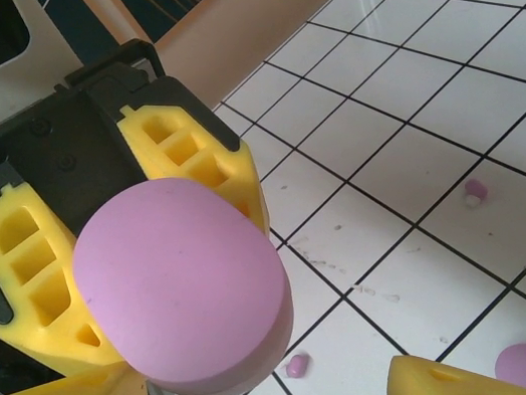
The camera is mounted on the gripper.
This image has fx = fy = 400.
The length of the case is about 5.8 cm.
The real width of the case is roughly 3.9 cm.
